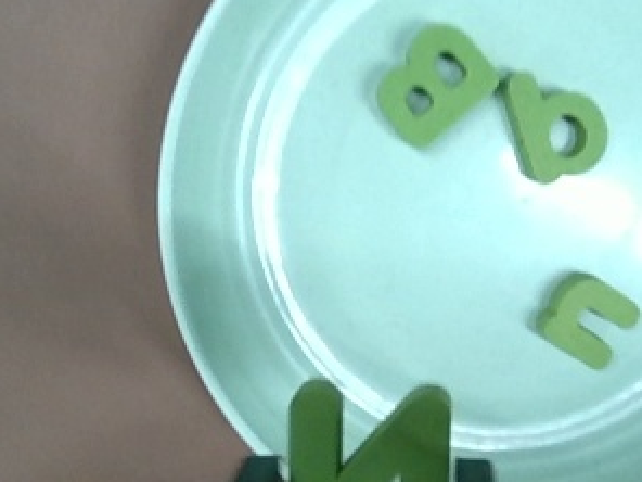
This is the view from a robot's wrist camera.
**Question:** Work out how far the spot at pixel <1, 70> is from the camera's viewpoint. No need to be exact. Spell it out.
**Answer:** twenty-three centimetres

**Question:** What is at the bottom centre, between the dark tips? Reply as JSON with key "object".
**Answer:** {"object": "green letter, partly out of view"}

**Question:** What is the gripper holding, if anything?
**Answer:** The gripper appears to be holding a green letter.

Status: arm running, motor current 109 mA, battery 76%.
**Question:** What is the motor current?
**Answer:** 109 mA

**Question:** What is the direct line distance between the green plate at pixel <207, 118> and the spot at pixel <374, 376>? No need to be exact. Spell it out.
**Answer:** nine centimetres

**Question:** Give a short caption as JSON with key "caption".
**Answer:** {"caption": "Green toy letters on a pale green plate, seen from above"}

